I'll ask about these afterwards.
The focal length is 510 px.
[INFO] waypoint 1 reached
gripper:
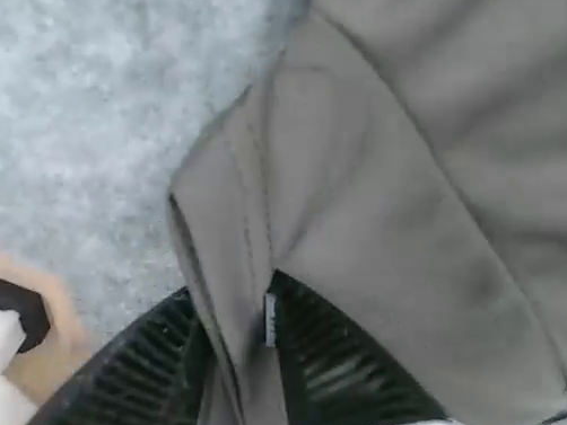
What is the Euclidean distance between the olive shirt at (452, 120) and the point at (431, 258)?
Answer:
approx. 3.6 cm
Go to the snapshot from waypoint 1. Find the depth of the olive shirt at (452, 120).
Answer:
approx. 12.2 cm
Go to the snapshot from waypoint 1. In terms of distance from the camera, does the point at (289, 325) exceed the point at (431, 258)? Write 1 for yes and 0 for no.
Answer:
0
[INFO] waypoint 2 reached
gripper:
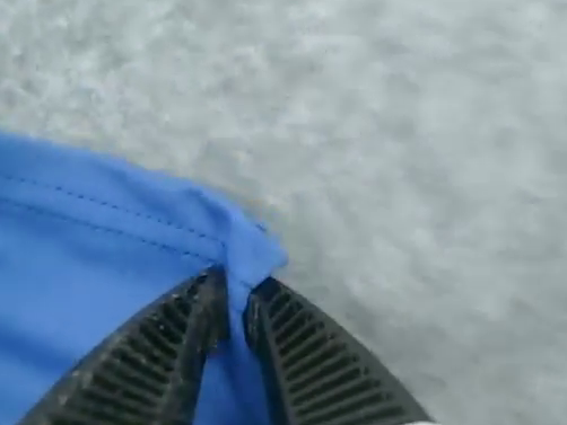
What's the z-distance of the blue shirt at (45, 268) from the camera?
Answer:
approx. 12.7 cm
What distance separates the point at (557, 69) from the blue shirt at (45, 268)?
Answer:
approx. 14.3 cm
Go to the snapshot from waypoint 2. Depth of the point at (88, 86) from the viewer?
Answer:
approx. 12.9 cm
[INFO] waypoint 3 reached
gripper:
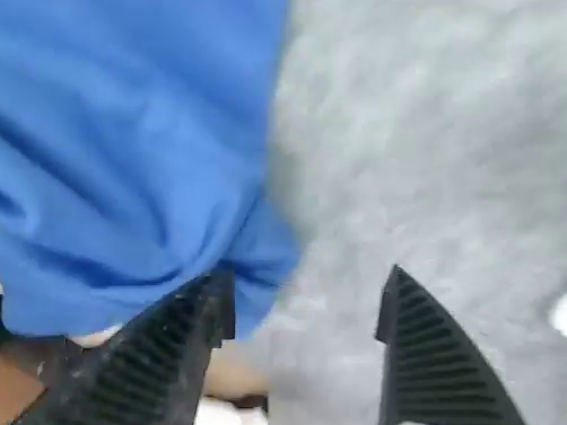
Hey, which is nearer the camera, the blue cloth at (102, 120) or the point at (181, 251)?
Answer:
the blue cloth at (102, 120)
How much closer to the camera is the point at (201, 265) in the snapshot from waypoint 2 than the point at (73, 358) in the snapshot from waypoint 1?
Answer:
2.4 cm
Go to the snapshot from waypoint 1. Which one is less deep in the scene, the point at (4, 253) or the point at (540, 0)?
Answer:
the point at (540, 0)
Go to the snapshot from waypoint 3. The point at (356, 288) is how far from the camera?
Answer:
approx. 21.3 cm
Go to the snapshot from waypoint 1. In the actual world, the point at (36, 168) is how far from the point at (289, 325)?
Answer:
approx. 7.5 cm
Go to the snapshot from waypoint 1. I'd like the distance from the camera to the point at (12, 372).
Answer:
approx. 15.7 cm
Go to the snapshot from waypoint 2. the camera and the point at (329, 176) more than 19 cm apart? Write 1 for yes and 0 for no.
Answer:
0
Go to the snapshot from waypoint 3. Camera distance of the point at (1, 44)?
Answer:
approx. 15.6 cm
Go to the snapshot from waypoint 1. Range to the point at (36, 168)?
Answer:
approx. 12.7 cm
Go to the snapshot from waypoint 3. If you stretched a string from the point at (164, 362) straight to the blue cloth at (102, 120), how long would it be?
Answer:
approx. 10.0 cm
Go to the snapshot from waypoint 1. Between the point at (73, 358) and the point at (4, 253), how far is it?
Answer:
approx. 3.9 cm
